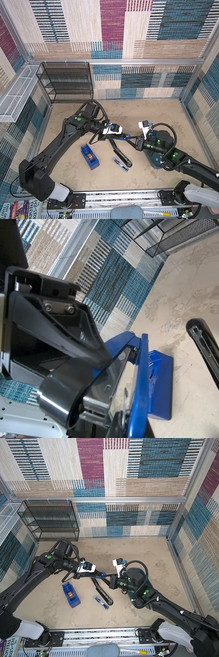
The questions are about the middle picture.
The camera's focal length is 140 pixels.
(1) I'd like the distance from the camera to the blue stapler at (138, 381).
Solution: ~3.6 inches
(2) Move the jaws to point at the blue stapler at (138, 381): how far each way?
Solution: right: 0.3 inches and up: 0.9 inches
